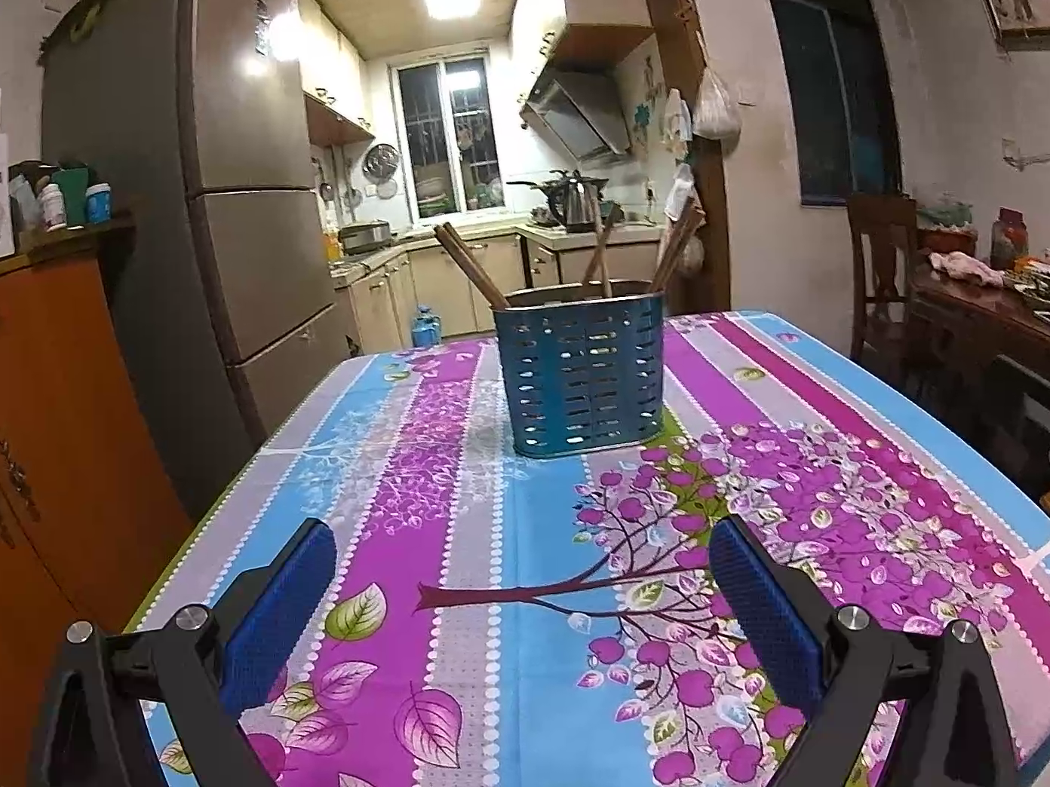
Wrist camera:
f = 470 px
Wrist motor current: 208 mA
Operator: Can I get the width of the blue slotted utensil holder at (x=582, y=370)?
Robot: The blue slotted utensil holder at (x=582, y=370) is approximately 145 mm in width.
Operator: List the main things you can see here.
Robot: Utensil holder, chopsticks, table, tablecloth, fridge, cabinets, kettle, range hood, window, chair
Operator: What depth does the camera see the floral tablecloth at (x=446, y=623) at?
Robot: The camera sees the floral tablecloth at (x=446, y=623) at a depth of 263 mm.
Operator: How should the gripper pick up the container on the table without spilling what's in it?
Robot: Grip it firmly by its sides and keep it upright as you lift it slowly.
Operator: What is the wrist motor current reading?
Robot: The wrist motor current is 208 mA.
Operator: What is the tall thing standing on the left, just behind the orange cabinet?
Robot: It looks like a tall grey refrigerator with several doors.
